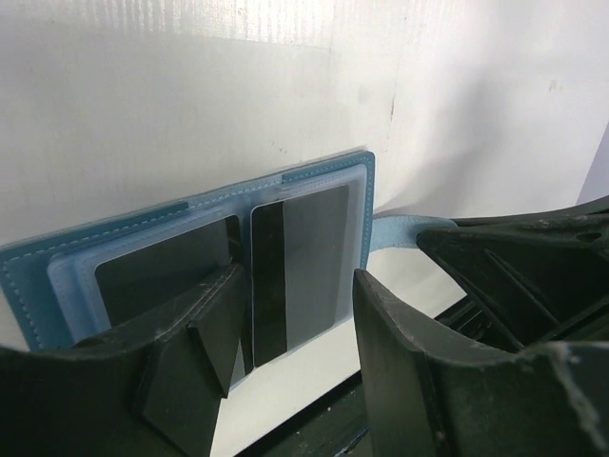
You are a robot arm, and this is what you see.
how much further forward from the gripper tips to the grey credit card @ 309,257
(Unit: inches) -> 0.9
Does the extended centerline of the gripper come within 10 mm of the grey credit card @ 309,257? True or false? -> false
